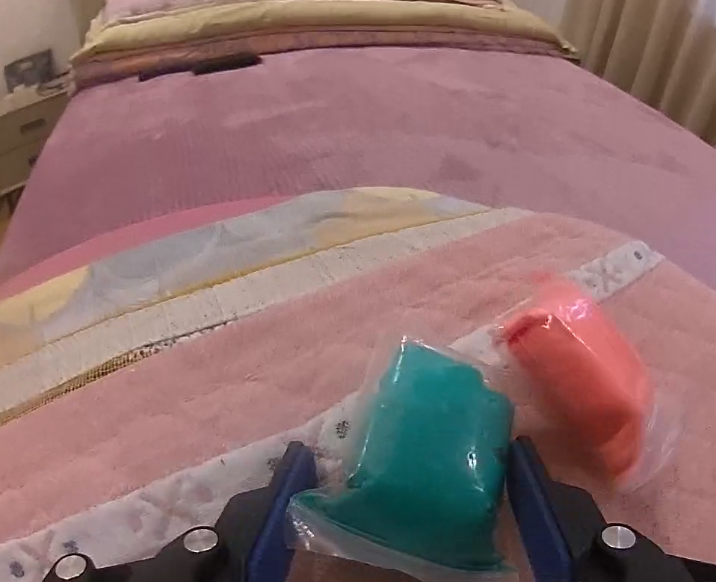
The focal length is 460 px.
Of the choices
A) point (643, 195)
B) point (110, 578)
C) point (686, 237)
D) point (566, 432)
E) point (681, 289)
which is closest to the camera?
point (110, 578)

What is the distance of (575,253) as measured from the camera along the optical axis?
187 mm

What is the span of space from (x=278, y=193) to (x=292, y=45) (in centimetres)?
85.3

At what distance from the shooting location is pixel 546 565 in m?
0.069

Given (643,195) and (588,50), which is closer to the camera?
(643,195)

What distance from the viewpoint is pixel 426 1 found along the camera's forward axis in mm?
1347

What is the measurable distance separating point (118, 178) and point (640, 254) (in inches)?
27.91

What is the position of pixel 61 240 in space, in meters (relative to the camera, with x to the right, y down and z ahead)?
(-0.408, -0.079, 0.535)

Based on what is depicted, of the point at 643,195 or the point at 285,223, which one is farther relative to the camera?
the point at 643,195

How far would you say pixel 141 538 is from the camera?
104mm

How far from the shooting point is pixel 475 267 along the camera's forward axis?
7.06 inches

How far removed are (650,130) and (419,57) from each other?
68.4cm

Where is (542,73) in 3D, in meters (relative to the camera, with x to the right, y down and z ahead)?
(0.556, -0.706, 1.261)

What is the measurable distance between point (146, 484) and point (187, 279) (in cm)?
9.0

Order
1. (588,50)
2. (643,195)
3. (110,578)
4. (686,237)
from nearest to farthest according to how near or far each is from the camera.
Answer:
(110,578) → (686,237) → (643,195) → (588,50)

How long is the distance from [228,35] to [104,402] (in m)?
1.293

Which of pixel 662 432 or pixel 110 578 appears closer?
pixel 110 578

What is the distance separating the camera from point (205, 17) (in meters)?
1.104

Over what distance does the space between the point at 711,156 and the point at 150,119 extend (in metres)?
1.384

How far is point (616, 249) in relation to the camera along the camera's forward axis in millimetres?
193

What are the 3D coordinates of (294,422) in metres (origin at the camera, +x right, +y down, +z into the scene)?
(-0.019, 0.038, 0.131)

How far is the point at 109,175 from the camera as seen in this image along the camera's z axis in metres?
0.657

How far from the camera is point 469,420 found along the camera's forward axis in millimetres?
107
